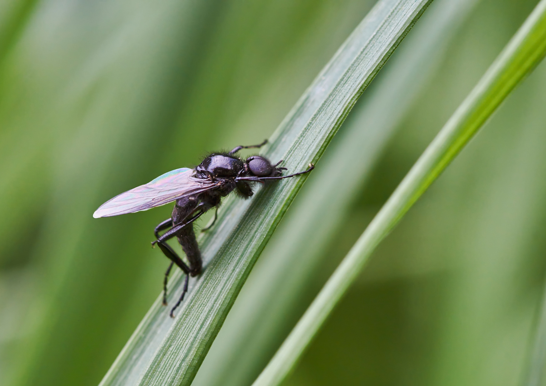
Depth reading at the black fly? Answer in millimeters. 31 mm
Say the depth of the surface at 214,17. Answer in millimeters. 27 mm
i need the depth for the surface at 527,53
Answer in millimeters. 20 mm
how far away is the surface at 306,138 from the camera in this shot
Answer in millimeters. 24 mm
